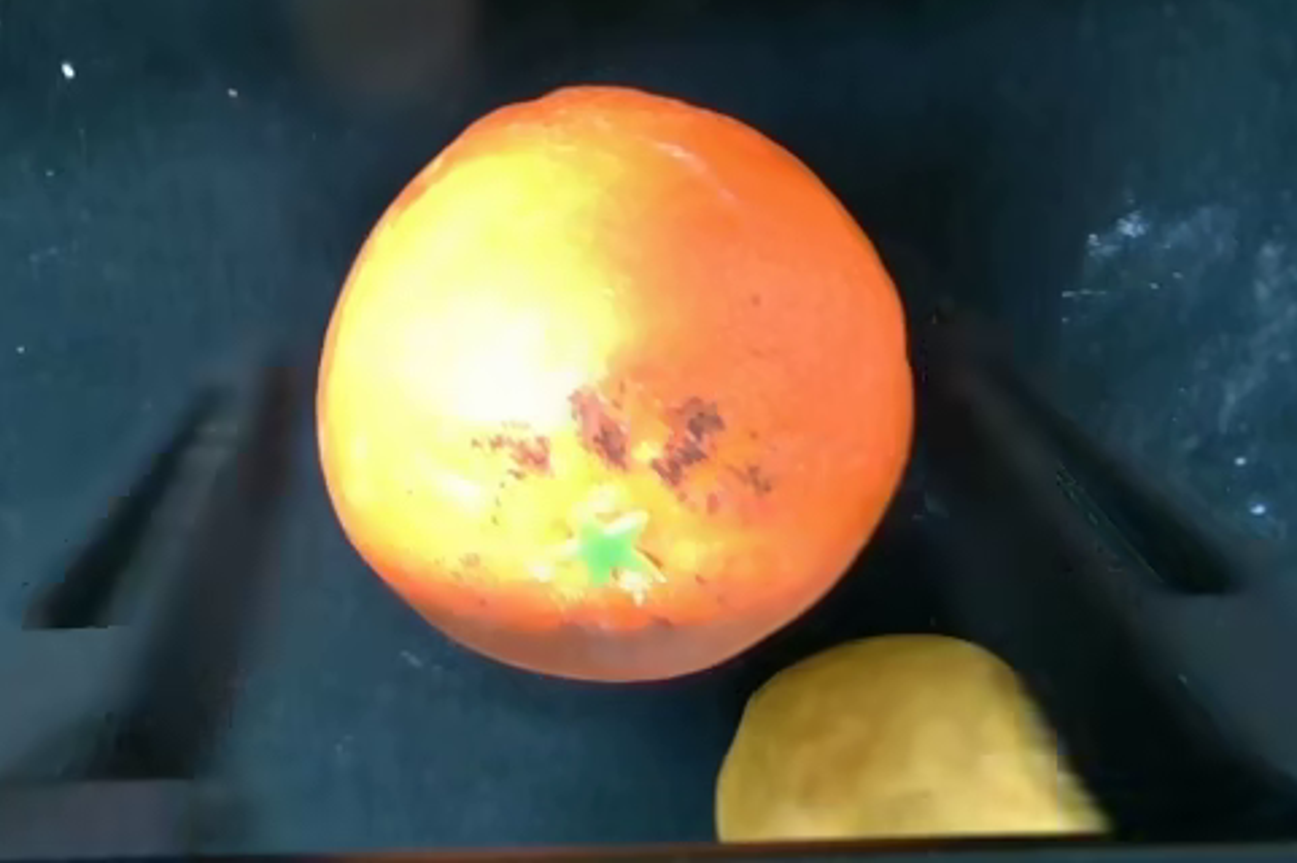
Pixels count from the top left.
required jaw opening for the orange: 0.062 metres
